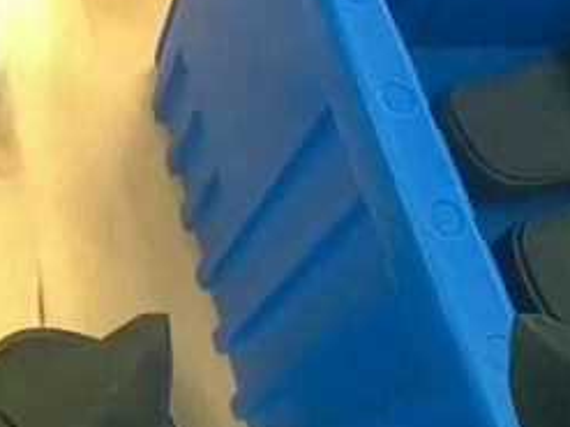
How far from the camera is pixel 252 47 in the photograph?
0.862ft

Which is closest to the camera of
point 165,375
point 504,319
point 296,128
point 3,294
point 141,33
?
point 165,375

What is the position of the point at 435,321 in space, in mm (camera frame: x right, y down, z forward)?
(32, 23, 161)

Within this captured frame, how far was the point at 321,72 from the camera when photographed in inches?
7.65

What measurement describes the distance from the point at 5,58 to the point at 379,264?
0.843 ft

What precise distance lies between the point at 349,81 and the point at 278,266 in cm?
10.7

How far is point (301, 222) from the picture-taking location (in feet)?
0.819

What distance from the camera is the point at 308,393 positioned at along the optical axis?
261 millimetres

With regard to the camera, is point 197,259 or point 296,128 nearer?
point 296,128

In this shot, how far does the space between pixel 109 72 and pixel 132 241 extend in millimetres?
98

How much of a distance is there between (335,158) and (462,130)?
0.713ft

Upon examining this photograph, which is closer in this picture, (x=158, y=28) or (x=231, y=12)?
(x=231, y=12)

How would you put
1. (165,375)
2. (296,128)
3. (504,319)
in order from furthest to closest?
(296,128) > (504,319) > (165,375)

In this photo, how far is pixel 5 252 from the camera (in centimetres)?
33.1

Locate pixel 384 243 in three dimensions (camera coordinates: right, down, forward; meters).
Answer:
(0.023, 0.007, 0.175)

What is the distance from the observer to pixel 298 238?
0.253 m

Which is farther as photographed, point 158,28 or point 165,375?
point 158,28

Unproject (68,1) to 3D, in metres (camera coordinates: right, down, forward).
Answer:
(-0.118, -0.115, 0.406)

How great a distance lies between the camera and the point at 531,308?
38.2 cm

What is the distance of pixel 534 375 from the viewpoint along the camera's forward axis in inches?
3.83

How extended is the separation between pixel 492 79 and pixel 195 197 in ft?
0.669

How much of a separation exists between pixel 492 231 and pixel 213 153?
0.184 metres

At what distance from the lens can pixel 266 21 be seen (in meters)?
0.248
